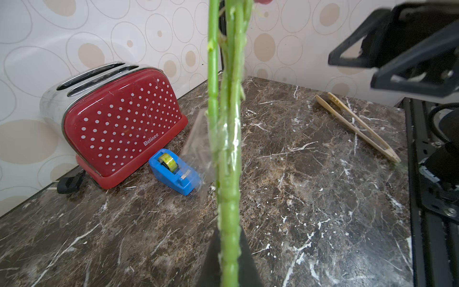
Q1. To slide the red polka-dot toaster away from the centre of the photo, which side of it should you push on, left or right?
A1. right

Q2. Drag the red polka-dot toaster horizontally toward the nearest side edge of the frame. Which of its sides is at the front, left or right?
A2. left

